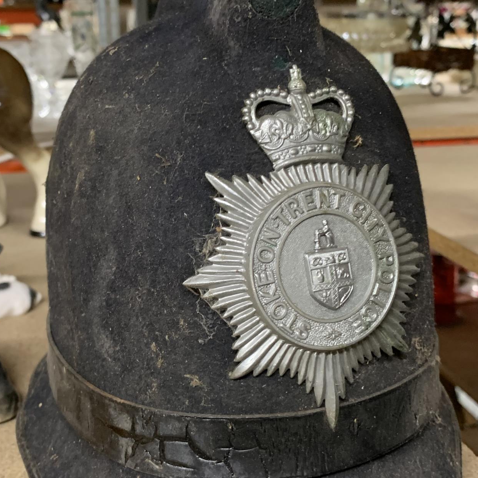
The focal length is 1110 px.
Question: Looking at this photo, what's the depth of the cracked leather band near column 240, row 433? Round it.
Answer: 35 cm.

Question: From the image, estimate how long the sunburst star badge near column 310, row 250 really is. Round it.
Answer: 11 cm.

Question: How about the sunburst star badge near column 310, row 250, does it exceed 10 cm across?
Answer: No.

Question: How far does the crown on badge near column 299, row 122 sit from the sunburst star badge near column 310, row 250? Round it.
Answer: 4 cm.

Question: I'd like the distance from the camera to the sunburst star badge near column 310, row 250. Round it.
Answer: 34 cm.

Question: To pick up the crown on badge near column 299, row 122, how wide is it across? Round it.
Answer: 3 cm.

